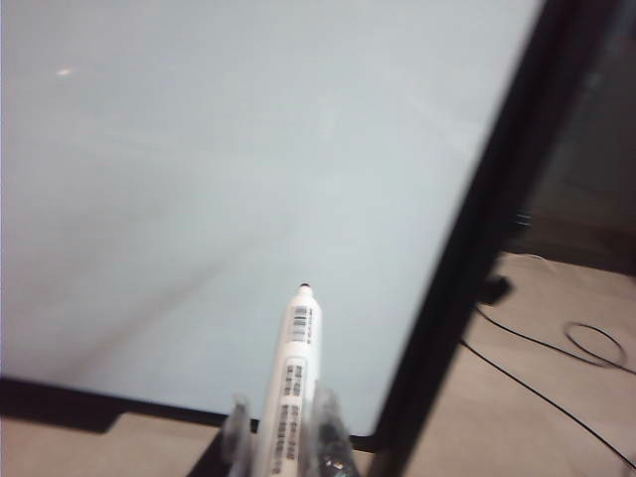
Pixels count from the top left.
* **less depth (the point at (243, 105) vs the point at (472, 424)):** the point at (243, 105)
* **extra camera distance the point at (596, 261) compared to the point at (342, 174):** 2259 mm
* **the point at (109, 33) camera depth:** 258 mm
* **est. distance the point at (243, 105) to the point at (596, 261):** 2778 mm
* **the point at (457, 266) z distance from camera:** 306 mm
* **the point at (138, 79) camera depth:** 267 mm
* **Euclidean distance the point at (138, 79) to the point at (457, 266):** 232 mm
